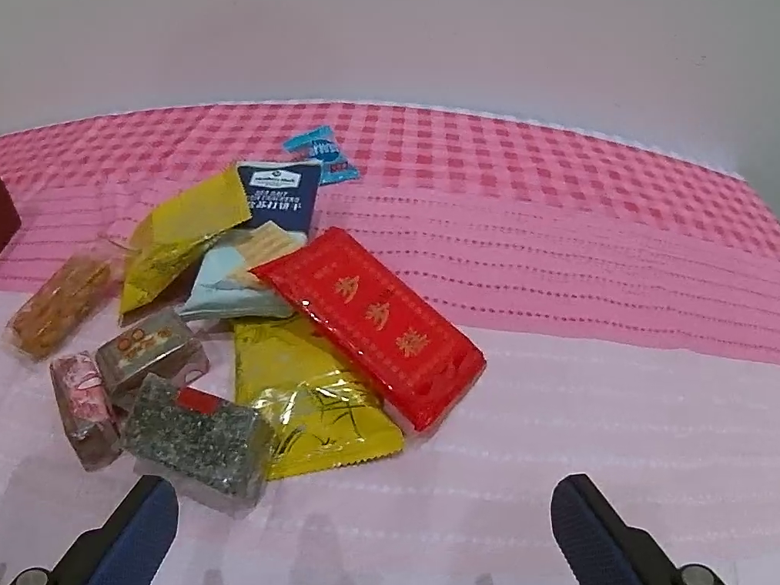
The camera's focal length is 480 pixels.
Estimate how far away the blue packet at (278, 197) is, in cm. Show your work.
Physical size ≈ 4.0 cm
Edge pixels: (247, 198), (316, 196)
Apparent size = √((316 - 247)² + (198 - 196)²) = 69 px
Depth = focal length × physical size / apparent size = 480 × 4.0 / 69 = 27.8 cm
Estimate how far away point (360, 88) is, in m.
0.445
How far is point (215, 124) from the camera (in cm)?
42.3
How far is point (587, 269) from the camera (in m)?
0.288
